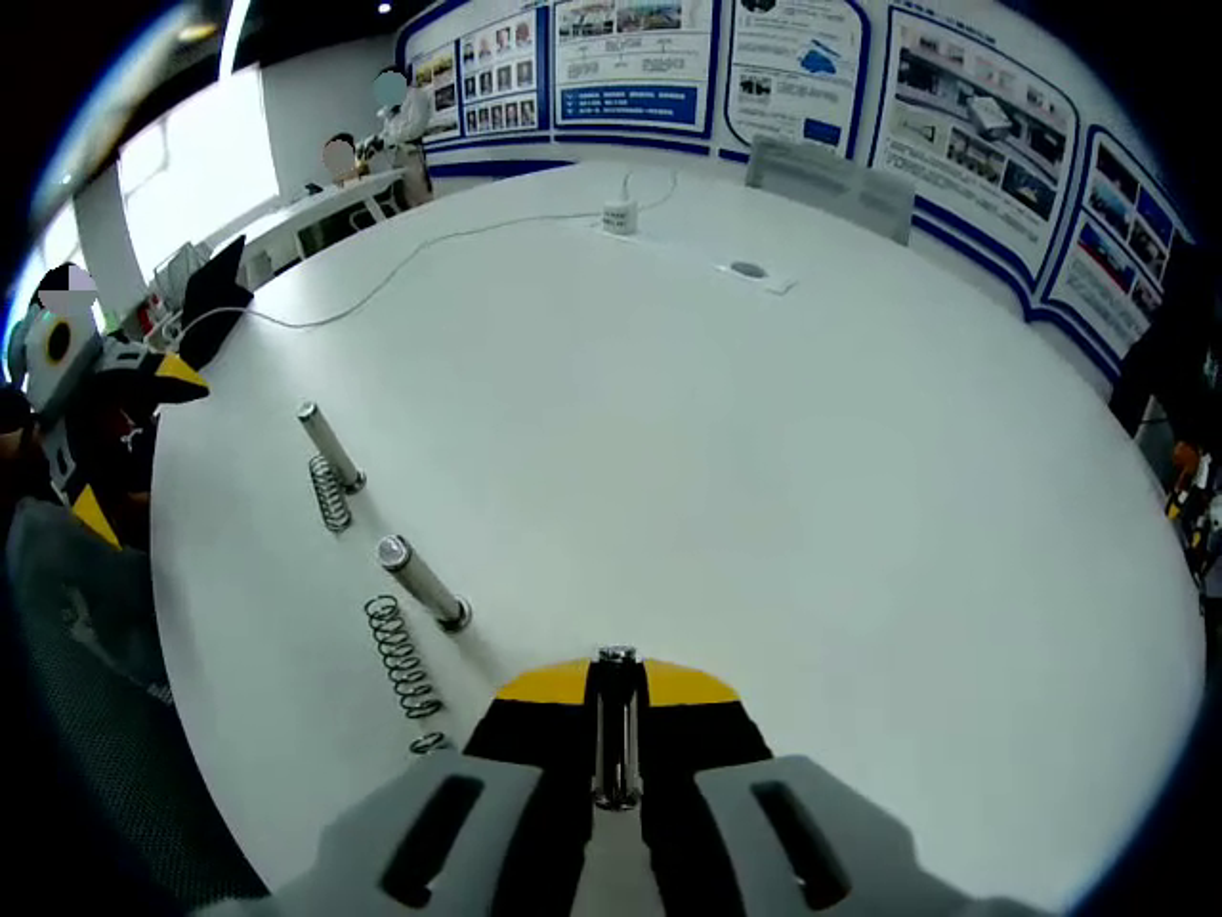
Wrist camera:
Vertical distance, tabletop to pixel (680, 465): 0.0 centimeters
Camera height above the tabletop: 15.7 centimeters
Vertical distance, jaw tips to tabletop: 2.0 centimeters
